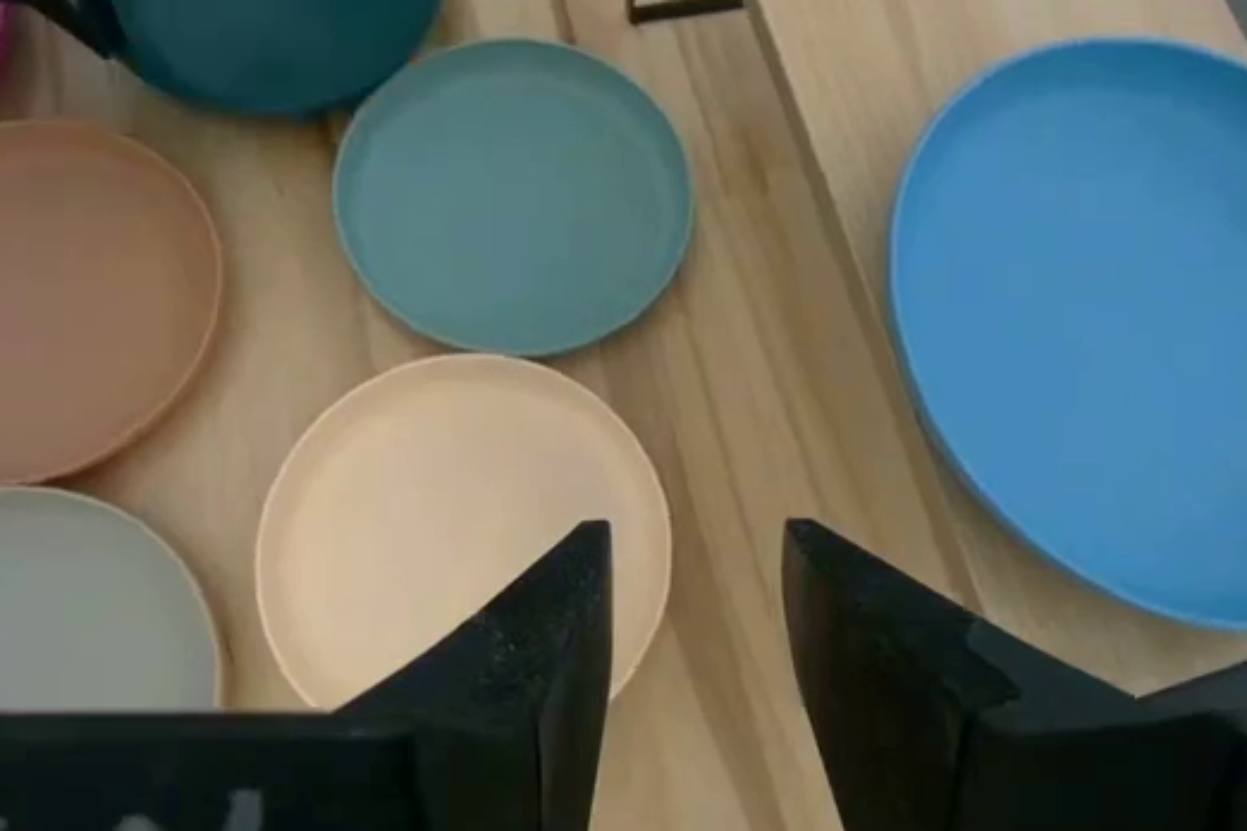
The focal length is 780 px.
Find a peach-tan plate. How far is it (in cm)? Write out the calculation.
Location: (471, 454)
Opposite edges: (259, 538), (667, 517)
Apparent span = √((667 - 259)² + (538 - 517)²) = 409 px
Real span ≈ 19.0 cm
Depth = focal length × real span / apparent span = 780 × 19.0 / 409 = 36.2 cm
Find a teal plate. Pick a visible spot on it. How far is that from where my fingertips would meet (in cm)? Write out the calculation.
Where the fingertips would meet: pixel (710, 544), depth ≈ 10.9 cm
Teal plate: pixel (512, 180), depth ≈ 43.0 cm
Ahead = object depth - fingertip depth = 43.0 - 10.9 = 32.1 cm
Right of the fingertips ≈ -7.9 cm
Down from the fingertips ≈ -14.7 cm
Distance = √(ahead² + right² + down²) = √(32.1² + (-7.9)² + (-14.7)²) = 36.2 cm
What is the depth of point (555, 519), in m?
0.380
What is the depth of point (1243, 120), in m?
0.264
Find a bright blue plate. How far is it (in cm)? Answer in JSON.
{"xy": [1145, 282], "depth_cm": 25.2}
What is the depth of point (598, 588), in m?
0.085
